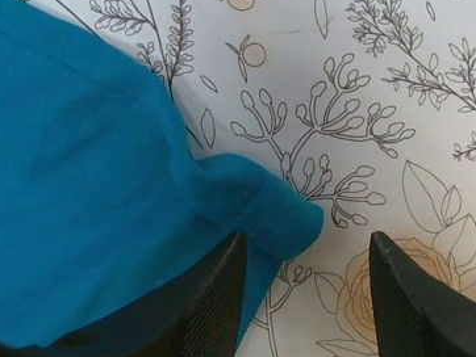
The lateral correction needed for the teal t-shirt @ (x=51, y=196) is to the left.
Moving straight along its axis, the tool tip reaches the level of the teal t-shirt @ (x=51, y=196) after 0.5in.
